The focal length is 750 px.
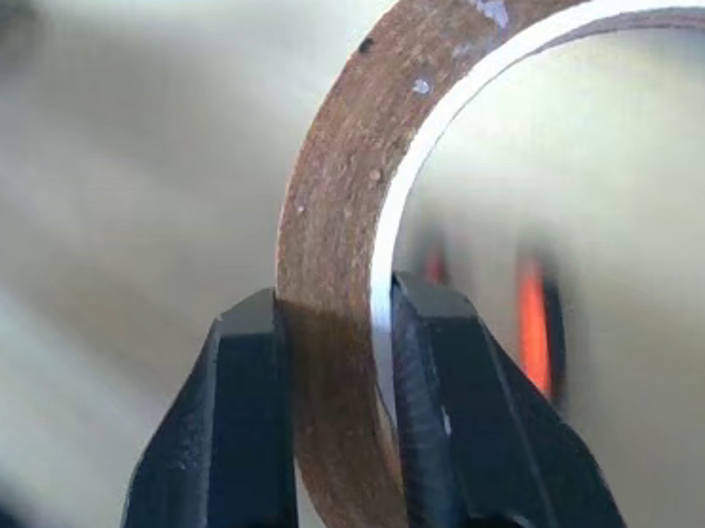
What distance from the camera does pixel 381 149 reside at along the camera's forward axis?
0.102m

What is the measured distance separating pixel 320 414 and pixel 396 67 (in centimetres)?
4.8

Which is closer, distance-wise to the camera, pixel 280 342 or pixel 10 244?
pixel 280 342

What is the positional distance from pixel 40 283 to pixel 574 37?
0.259 metres

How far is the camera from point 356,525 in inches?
3.91

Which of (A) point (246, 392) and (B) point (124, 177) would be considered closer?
(A) point (246, 392)

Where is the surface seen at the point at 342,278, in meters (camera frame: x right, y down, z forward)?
(-0.001, 0.002, 0.100)

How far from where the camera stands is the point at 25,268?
0.309 metres

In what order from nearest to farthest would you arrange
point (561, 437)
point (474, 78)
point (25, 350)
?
point (561, 437), point (474, 78), point (25, 350)

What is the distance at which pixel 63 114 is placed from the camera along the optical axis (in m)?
0.338

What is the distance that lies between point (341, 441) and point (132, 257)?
23.1 cm

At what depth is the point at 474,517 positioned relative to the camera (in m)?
0.063

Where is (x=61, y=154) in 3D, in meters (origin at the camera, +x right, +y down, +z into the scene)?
(-0.133, -0.050, 0.330)

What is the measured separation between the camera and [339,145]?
101mm

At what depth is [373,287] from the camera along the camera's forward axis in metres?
0.101

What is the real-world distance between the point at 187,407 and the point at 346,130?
4.4 centimetres

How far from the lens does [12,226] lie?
1.038ft

